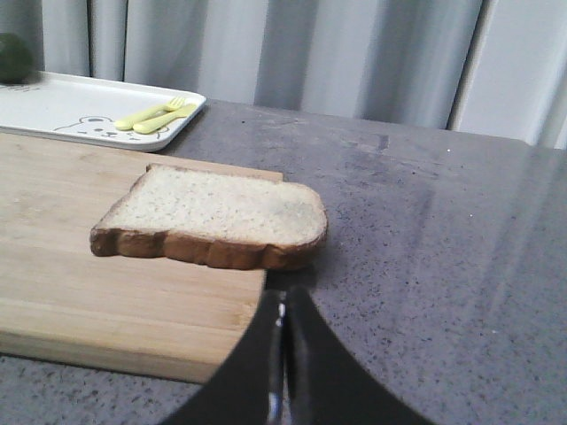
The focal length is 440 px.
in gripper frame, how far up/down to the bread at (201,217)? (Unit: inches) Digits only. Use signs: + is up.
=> -1.4
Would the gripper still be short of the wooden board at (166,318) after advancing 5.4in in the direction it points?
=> no
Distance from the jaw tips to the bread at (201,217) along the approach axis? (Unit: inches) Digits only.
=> 6.3
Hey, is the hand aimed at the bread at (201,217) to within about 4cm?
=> no
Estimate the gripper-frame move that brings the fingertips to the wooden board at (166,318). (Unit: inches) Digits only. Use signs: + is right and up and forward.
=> [-2.3, -2.3, 3.2]
